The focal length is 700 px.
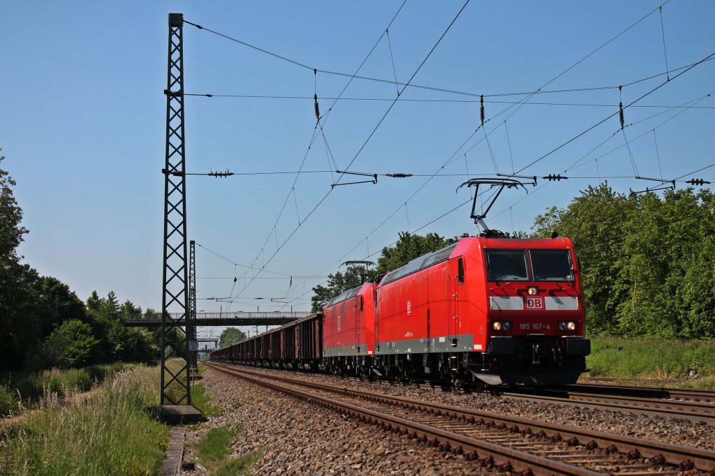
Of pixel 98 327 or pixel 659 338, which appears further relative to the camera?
pixel 98 327

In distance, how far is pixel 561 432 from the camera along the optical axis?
977 cm

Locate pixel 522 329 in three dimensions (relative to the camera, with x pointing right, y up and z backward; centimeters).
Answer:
(386, -213, -1633)

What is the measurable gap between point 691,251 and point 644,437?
1378 inches

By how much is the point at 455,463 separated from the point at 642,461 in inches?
84.5

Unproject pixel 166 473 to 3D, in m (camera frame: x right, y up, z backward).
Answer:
(-2.97, -3.66, -10.87)

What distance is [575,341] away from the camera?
16.2 meters

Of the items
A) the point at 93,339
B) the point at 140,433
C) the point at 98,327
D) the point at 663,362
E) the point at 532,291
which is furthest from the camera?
the point at 98,327

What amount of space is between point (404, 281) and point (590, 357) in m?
14.9

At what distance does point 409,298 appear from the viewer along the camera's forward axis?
22.1 m

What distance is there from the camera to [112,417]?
13.4 meters

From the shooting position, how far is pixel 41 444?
32.4 ft

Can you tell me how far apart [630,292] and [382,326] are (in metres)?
32.1

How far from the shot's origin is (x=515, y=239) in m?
17.3

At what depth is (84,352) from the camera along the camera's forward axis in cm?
5116

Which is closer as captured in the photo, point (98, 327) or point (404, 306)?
point (404, 306)

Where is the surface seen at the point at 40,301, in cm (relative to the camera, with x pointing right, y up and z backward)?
(-1930, -389, -4253)

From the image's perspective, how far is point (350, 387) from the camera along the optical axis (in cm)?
2494

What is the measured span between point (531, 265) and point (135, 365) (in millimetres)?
46959

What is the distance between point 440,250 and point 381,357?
768 centimetres

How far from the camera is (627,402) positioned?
555 inches

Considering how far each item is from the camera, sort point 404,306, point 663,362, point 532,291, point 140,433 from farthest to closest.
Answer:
point 663,362, point 404,306, point 532,291, point 140,433

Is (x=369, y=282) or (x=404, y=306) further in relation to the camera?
(x=369, y=282)
